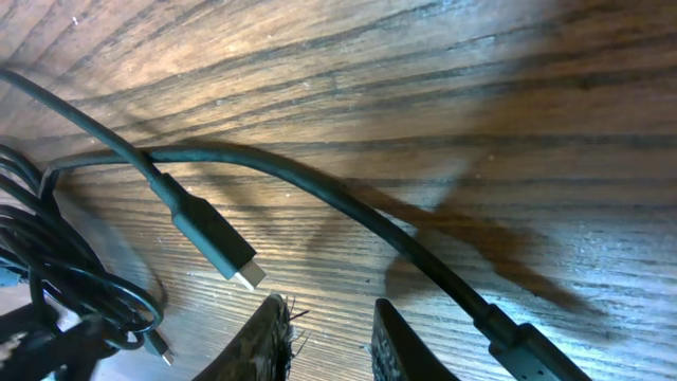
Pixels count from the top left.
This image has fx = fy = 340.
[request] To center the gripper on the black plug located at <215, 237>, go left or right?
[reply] Left.
